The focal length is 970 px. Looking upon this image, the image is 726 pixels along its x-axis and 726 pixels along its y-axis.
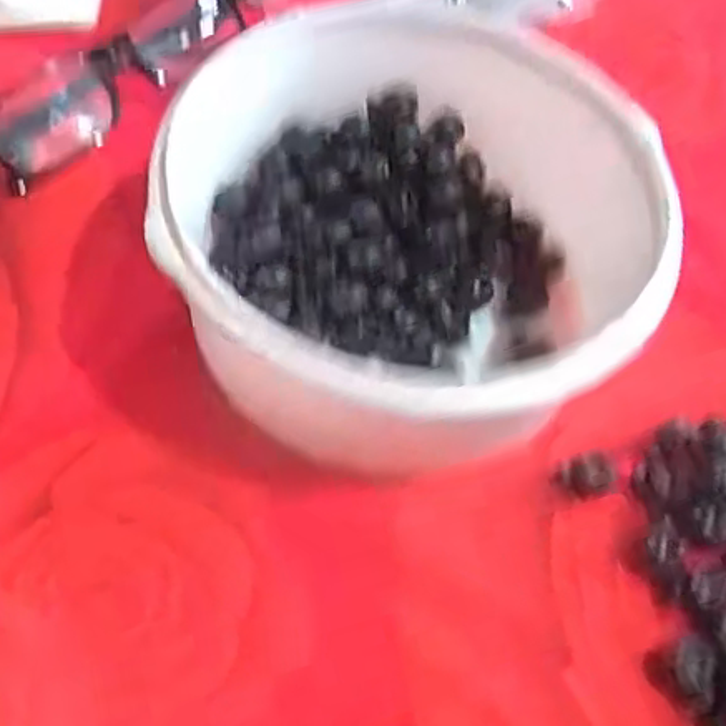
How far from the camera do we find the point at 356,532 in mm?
316

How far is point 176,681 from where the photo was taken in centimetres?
28.4

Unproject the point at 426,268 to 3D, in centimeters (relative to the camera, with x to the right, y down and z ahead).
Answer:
(2.4, -3.6, 36.5)

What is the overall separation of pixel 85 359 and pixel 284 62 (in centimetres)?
12.7

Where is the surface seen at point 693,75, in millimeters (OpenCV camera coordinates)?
(158, -138, 465)

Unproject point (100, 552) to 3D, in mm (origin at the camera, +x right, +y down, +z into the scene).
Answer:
(-83, 60, 304)

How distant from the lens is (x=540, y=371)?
26.9 centimetres

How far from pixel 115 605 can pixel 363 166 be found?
0.184 m

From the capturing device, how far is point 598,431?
1.137 ft

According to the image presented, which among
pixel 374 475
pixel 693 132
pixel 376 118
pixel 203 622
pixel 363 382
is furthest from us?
pixel 693 132

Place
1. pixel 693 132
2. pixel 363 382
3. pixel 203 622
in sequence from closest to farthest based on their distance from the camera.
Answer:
pixel 363 382 → pixel 203 622 → pixel 693 132

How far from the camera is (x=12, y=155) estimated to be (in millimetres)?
373

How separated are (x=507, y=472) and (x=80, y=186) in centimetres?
20.0

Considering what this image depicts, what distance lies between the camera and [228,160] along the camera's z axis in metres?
0.351

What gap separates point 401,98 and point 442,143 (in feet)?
0.076

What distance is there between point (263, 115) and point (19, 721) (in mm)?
214

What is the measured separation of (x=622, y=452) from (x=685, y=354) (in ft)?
0.178

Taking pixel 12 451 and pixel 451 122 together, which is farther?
pixel 451 122

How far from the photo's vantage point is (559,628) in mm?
311

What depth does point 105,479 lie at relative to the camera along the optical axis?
1.044 ft

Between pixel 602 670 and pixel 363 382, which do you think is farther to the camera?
pixel 602 670

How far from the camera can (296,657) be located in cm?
29.4

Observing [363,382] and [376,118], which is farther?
[376,118]
